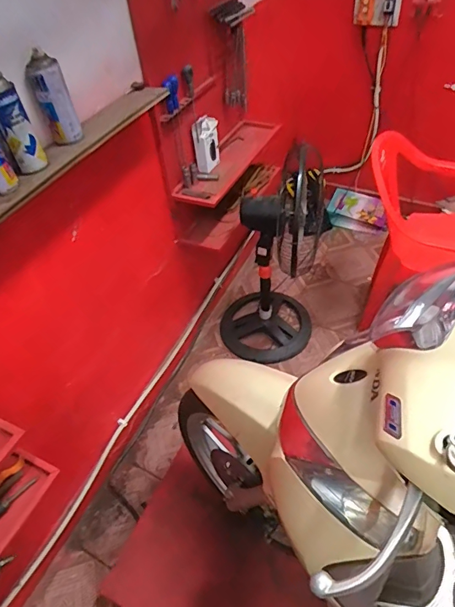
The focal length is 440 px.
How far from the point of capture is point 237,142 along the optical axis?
5.232 ft

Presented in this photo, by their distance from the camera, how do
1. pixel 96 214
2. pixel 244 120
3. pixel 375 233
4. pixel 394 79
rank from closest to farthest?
pixel 96 214 < pixel 244 120 < pixel 394 79 < pixel 375 233

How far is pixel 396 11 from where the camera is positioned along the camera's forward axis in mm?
1679

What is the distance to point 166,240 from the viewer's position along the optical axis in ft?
4.67

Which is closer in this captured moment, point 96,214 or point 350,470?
point 350,470

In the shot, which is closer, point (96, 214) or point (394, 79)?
point (96, 214)

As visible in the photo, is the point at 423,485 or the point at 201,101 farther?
the point at 201,101

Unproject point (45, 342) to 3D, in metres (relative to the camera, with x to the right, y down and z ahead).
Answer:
(-0.450, 0.096, 1.078)

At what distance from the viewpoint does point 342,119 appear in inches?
78.20

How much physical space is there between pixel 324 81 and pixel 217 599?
6.281 ft

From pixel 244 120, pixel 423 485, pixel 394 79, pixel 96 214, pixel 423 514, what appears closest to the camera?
pixel 423 485

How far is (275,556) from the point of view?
1177 mm

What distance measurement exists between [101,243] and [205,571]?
3.108 feet

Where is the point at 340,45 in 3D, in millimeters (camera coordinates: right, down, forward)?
(460, -1049, 1769)

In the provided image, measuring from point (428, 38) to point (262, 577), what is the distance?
199.7 centimetres

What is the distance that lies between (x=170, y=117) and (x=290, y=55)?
0.76m

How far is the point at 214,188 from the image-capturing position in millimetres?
1413

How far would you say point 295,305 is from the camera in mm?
1847

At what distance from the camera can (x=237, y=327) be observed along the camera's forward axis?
1.86 m

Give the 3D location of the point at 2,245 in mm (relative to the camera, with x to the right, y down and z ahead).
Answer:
(-412, -105, 797)

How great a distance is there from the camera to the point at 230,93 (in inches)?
59.15

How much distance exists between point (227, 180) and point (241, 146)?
0.705 feet

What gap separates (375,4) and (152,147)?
1.17 meters
